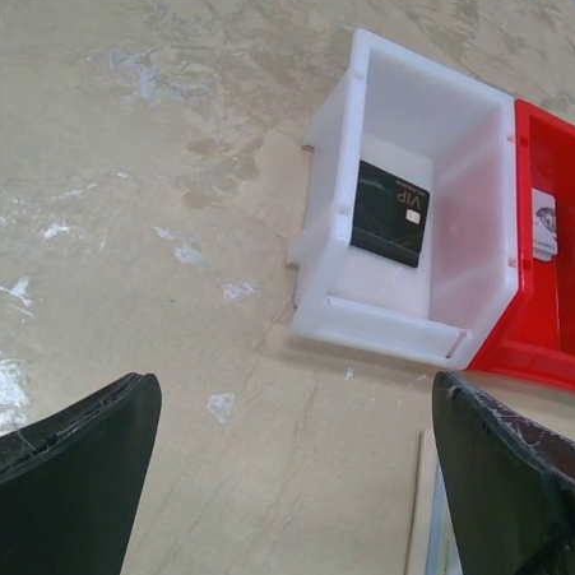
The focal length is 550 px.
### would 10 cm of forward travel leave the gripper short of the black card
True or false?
true

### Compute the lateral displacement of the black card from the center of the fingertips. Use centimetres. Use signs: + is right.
+5.7

